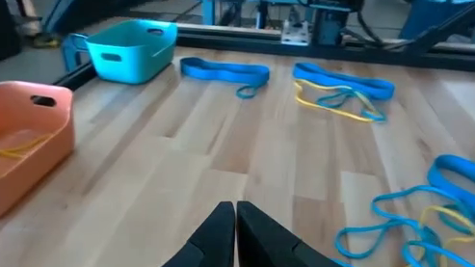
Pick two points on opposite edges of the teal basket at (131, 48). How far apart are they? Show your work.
True size ≈ 13.5 cm
Edge pixels: (89, 52), (172, 52)
Apparent size = 172 − 89 = 83 px
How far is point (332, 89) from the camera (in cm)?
46.3
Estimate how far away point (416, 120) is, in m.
0.389
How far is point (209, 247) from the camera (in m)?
0.071
